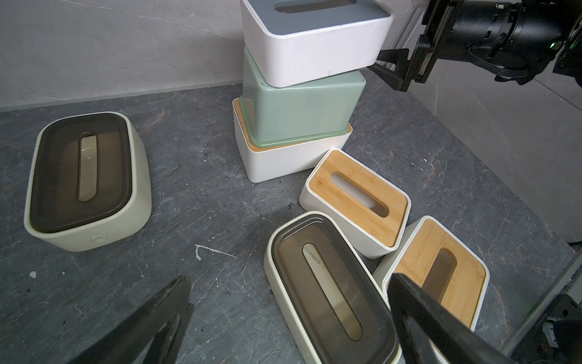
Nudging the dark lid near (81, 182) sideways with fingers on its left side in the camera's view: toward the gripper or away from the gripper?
toward the gripper
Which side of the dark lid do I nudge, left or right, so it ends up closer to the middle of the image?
left
